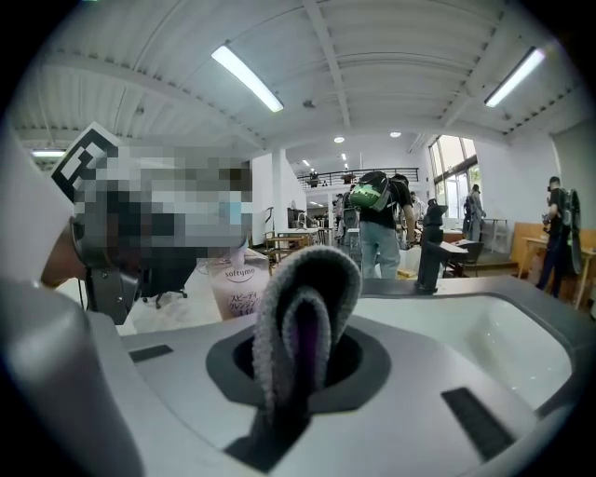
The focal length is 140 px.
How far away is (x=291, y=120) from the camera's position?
2265 mm

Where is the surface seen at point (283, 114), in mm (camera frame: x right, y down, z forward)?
(-330, -2299, 2058)

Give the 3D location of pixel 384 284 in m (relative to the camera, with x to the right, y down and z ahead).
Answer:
(0.227, 0.124, 0.346)

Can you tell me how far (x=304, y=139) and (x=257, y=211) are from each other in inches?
83.96

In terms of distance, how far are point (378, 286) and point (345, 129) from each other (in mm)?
3062

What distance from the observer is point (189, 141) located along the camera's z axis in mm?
2284

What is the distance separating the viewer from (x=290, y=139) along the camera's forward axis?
267.9cm

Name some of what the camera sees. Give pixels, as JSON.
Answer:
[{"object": "purple cloth", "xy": [304, 306]}]

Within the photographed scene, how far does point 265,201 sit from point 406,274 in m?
3.622

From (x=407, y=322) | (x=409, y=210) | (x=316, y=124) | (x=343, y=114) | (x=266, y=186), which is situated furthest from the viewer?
(x=266, y=186)

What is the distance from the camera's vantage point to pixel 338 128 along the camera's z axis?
230.4cm

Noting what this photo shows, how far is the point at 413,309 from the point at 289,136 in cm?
347.0

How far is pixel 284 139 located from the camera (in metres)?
2.717

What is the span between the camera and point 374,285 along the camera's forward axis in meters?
0.349

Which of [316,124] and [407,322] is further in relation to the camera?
[316,124]

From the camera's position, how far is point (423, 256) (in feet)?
0.948

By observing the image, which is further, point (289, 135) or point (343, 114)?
point (289, 135)

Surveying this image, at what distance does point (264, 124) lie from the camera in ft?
7.570
